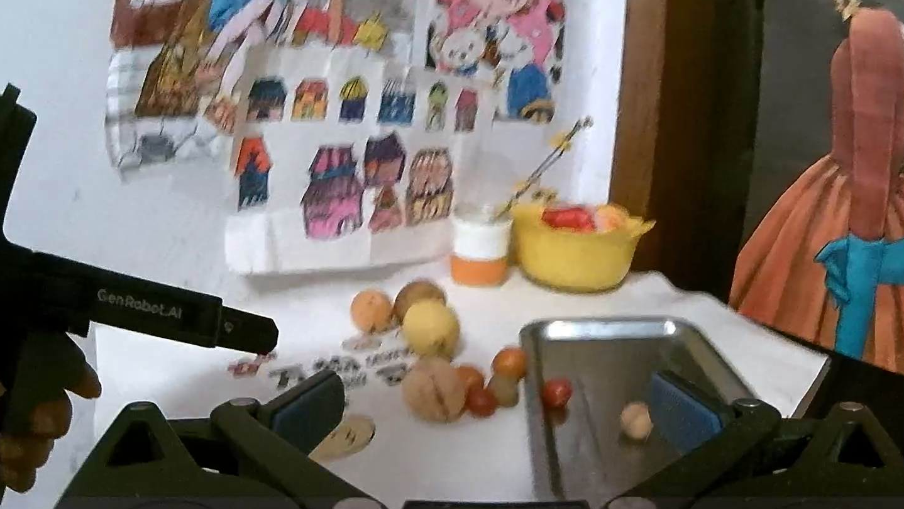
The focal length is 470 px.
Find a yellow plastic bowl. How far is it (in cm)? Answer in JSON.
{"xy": [576, 259], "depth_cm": 62.3}
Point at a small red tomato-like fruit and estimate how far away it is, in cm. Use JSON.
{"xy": [557, 392], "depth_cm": 38.1}
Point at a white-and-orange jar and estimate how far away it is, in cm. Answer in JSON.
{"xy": [481, 253], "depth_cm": 63.1}
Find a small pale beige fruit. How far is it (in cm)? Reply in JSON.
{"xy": [635, 419], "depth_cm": 33.7}
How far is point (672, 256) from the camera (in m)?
0.848
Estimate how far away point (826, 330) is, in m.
0.717
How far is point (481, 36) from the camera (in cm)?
61.5
